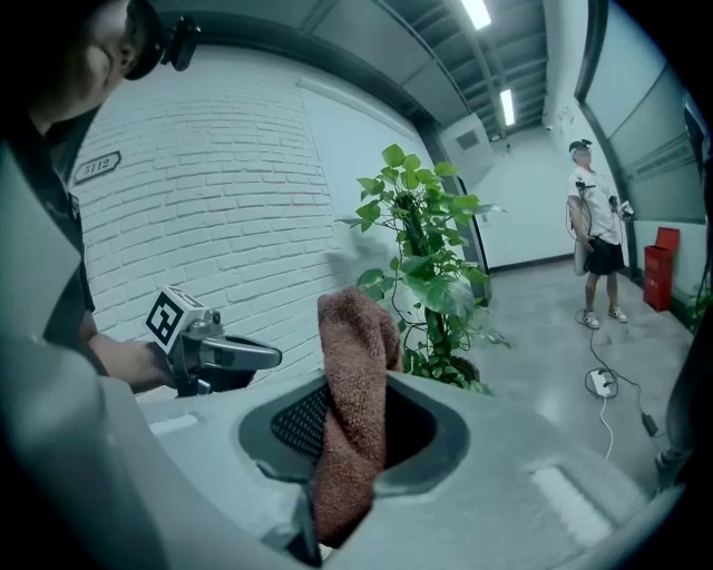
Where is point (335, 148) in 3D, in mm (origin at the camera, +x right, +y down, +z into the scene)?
(-157, -930, 966)

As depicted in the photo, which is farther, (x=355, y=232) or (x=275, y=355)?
(x=355, y=232)

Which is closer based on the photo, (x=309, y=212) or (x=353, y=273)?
(x=309, y=212)

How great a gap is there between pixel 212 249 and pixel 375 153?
145.5 centimetres

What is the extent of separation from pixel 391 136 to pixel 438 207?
1.588 metres

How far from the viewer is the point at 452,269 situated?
76.9cm

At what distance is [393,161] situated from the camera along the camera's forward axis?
684 mm

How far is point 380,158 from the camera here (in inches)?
50.40

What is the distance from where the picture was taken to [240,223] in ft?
1.916

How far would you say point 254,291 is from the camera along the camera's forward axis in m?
0.600

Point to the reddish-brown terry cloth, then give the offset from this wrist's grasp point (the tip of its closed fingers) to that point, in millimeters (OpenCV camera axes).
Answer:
(358, 334), offset (7, -25, -16)

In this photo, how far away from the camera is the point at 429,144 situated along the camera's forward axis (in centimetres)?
222.4

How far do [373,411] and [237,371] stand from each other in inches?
8.60

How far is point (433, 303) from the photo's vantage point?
1.324 ft

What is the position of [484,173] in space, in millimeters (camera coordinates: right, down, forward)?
(3217, -2856, 3263)

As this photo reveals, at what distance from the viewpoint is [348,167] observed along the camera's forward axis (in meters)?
1.016

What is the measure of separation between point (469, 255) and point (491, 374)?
1852mm

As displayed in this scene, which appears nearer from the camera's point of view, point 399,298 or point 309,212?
point 309,212
